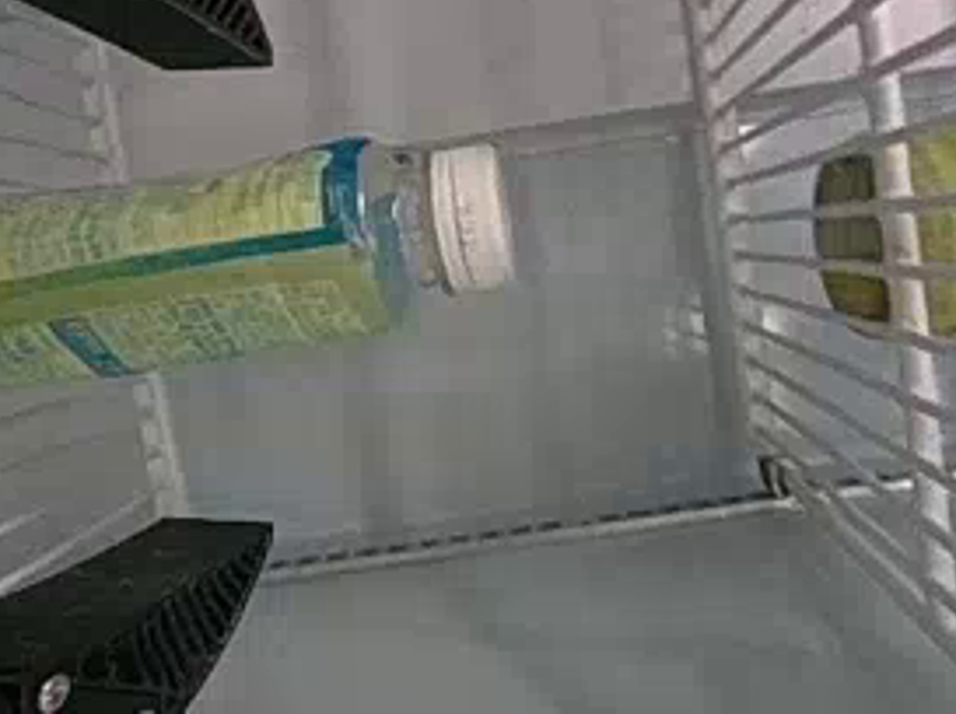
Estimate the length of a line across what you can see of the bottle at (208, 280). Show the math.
Physical size ≈ 4.9 cm
Opposite edges: (192, 183), (222, 359)
Size in pixels = sqrt((222 - 192)^2 + (359 - 183)^2) = 179 px
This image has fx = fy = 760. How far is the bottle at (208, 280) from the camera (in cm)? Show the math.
Distance = focal length * physical size / size in pixels = 760 * 4.9 / 179 = 20.8 cm
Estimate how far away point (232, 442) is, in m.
0.37
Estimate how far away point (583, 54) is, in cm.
36.0
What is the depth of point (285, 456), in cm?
37.5
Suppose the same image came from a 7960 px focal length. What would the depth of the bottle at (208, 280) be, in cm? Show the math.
Distance = focal length * physical size / size in pixels = 7960 * 4.9 / 179 = 217.9 cm
